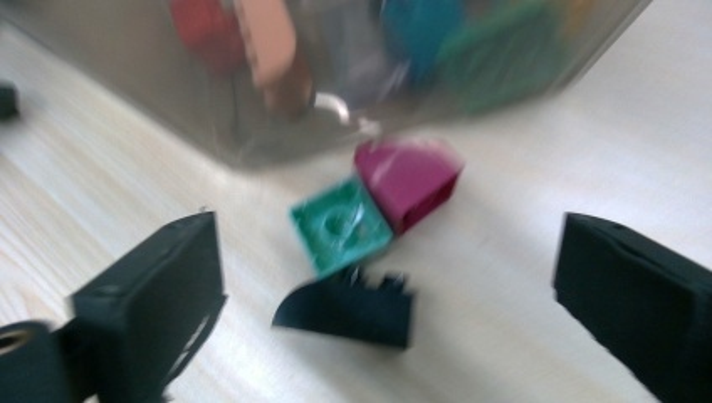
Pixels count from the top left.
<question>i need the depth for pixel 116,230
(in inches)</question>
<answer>It's about 7.2 in away.</answer>
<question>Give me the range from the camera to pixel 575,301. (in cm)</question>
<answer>It's about 8.5 cm away.</answer>
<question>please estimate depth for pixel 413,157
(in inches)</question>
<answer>The camera is 5.5 in from pixel 413,157.</answer>
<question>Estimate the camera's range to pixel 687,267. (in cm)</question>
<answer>Looks like 6.4 cm.</answer>
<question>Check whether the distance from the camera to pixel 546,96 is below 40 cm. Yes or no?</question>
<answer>yes</answer>
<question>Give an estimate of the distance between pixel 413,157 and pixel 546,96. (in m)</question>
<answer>Close to 0.087 m.</answer>
